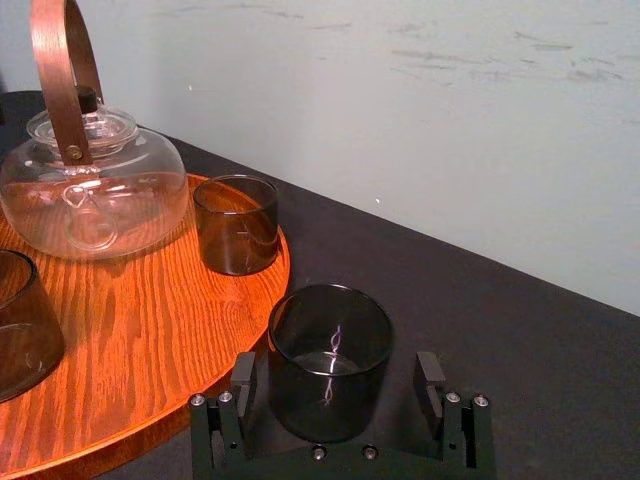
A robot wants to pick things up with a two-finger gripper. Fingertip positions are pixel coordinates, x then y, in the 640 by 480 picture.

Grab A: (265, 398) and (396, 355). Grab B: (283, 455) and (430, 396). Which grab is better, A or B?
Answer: A

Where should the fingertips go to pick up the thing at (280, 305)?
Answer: [[250, 348], [404, 372]]

